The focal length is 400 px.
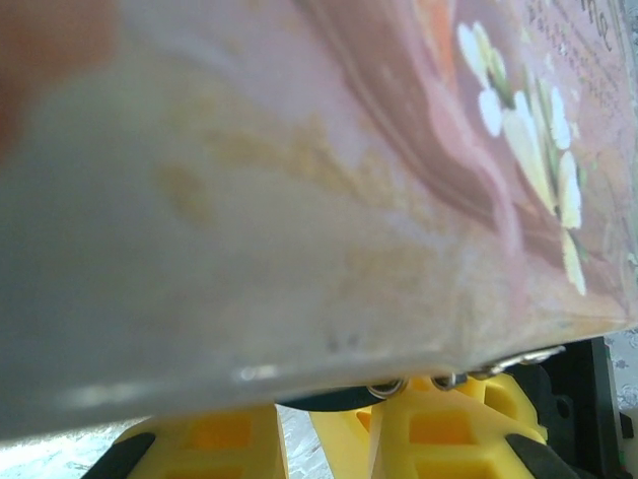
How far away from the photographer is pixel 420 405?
2.83 inches

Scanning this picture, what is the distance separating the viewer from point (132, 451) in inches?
2.30

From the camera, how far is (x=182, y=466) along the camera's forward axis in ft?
0.183

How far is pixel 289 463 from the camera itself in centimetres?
5.6

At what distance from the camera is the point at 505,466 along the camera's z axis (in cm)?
5.5

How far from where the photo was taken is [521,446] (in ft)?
0.194

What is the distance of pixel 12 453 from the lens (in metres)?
0.122

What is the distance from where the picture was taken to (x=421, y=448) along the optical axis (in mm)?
61

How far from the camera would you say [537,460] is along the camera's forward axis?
2.20 inches
